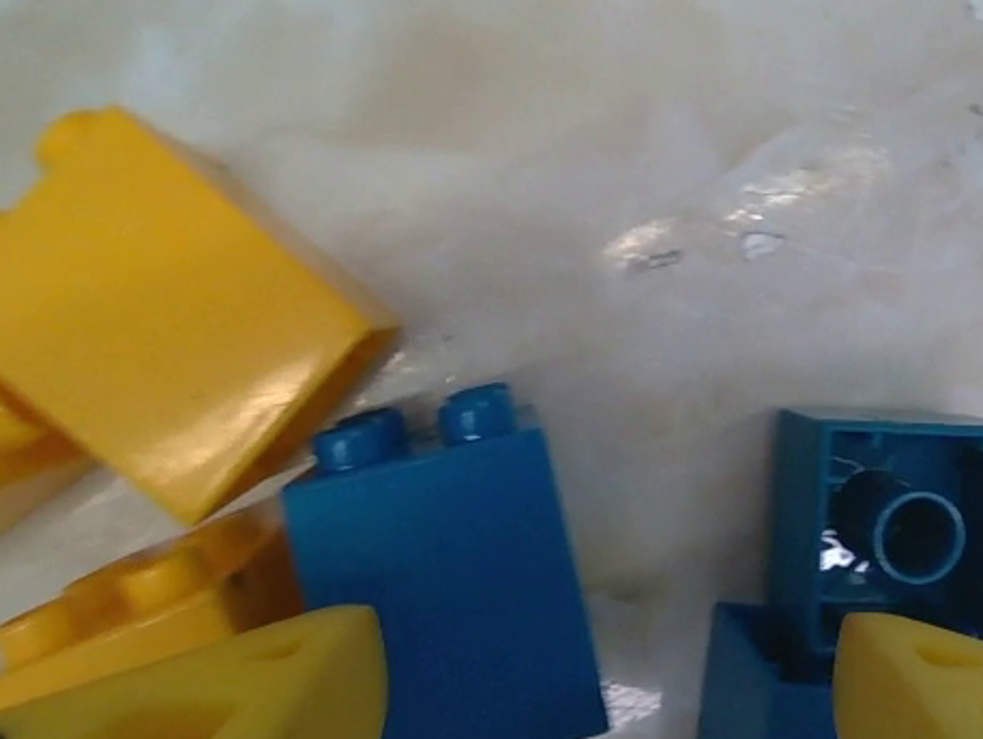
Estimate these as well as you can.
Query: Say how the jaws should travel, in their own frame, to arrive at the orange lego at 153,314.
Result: left: 2 inches, up: 1 inch, forward: 1 inch
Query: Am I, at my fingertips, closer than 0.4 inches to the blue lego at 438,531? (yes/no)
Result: no
